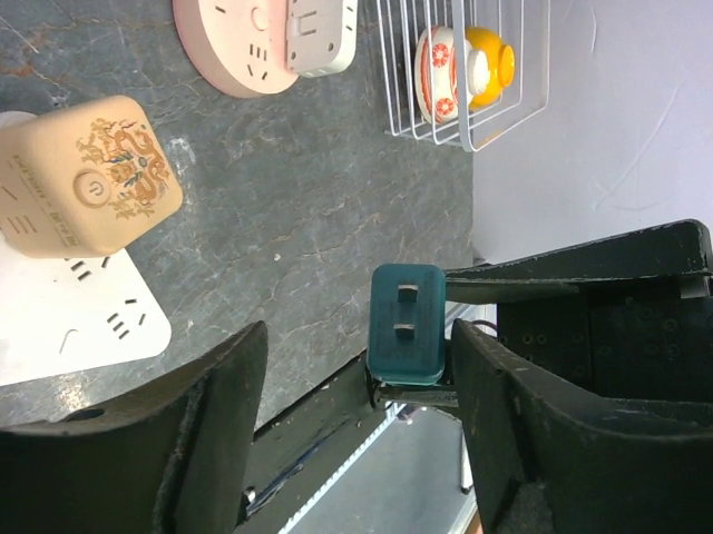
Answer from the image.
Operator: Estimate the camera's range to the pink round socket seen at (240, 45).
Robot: 11.7 inches.
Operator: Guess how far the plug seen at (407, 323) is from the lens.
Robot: 6.0 inches.
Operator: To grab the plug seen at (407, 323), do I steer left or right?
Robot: Right.
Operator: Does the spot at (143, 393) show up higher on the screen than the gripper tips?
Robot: No.
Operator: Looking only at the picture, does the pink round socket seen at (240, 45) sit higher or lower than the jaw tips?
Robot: Higher.
